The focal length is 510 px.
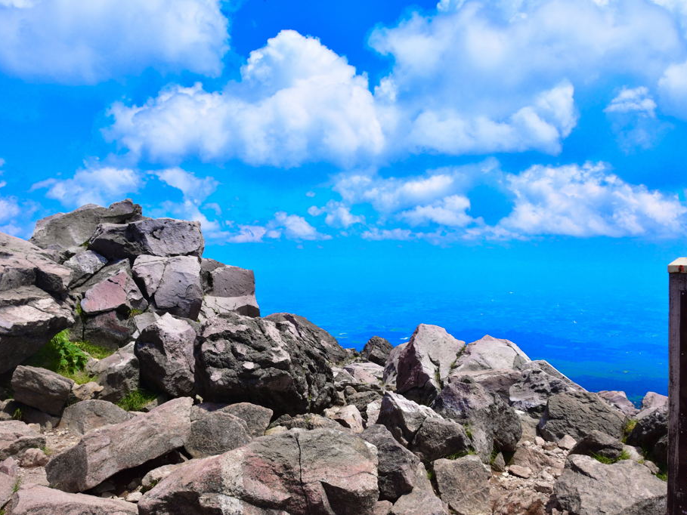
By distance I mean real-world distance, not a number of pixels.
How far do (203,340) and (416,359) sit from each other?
267 inches

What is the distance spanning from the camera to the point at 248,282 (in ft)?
68.8

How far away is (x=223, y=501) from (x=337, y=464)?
5.18 feet

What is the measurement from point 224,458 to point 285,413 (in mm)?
4055

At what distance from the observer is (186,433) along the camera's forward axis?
28.3ft

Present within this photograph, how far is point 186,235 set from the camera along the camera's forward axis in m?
20.2

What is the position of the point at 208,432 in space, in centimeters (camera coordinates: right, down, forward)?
(-223, 291, 853)

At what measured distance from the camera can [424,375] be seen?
1457 cm

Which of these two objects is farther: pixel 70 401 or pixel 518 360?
pixel 518 360

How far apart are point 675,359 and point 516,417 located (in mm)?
4798

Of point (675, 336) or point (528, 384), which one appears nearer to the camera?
point (675, 336)

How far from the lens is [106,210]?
2105cm

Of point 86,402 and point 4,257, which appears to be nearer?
point 86,402

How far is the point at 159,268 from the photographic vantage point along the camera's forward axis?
18.2 meters

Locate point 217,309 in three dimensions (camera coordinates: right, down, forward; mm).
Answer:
(-4725, 1973, 19242)

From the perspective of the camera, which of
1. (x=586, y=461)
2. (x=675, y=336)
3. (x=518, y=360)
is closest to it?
(x=675, y=336)

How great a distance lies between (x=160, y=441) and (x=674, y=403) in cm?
750

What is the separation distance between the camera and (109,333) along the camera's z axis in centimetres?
1546

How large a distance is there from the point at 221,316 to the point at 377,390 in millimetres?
5631

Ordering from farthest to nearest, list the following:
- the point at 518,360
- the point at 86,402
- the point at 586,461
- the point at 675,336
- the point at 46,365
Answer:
the point at 518,360 > the point at 46,365 > the point at 86,402 > the point at 586,461 > the point at 675,336

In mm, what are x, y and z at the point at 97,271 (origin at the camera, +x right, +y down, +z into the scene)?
(-8509, 489, 17836)

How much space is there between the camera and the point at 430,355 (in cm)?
1563

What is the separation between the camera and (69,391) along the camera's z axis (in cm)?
1077
